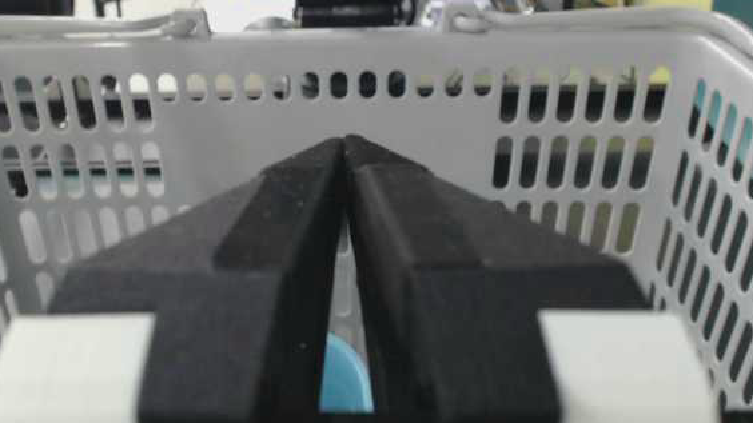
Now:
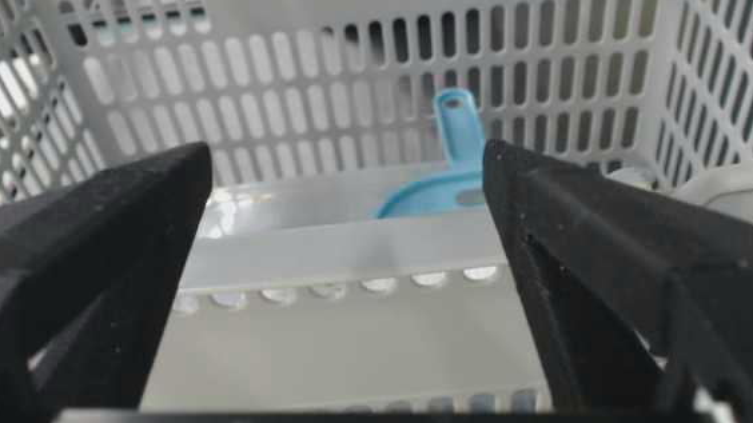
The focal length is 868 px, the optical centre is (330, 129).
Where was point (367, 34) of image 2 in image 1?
hidden
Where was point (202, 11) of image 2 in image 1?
[157, 172]
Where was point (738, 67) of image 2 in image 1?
[727, 297]
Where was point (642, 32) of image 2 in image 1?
[620, 246]
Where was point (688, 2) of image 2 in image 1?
[670, 220]
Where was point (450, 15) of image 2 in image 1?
hidden
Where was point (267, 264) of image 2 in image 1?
out of view
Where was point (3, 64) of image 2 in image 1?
out of view
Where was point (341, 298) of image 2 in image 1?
out of view
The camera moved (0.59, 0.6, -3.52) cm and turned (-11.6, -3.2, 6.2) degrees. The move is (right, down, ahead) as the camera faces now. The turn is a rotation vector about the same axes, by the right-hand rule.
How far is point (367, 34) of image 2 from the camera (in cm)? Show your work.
Same point in image 1: hidden, so can't triangulate
Depth ≈ 50.5 cm
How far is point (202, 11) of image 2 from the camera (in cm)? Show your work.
Same point in image 1: (157, 172)
Lens distortion: small
Corrected for the turn = (157, 172) rotated by (11.6, 3.2, -6.2) degrees = (202, 12)
Shift in y = 12 − 11 = 1 px, too small to triangulate
Depth ≈ 51.0 cm
